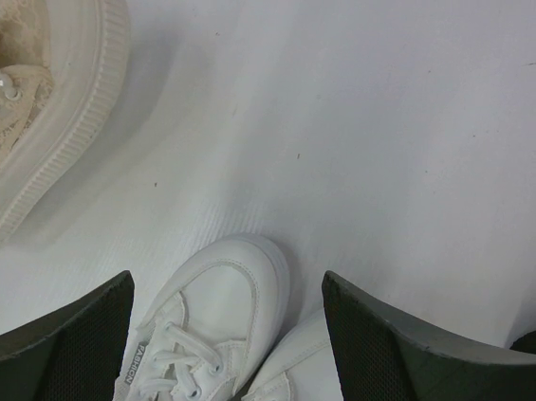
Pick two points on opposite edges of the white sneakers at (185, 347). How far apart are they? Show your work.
Actual span ≈ 7.9 cm
Endpoints: (143, 319), (242, 385)
Span in pixels = √((242 - 143)² + (385 - 319)²) = 119 px
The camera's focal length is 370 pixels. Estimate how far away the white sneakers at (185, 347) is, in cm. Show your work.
Distance = focal length · actual span / span in pixels = 370 · 7.9 / 119 = 24.6 cm
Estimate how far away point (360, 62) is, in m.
0.271
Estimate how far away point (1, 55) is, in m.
0.234
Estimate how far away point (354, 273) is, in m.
0.255
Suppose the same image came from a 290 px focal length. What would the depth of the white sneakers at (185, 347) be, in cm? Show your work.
Distance = focal length · actual span / span in pixels = 290 · 7.9 / 119 = 19.3 cm
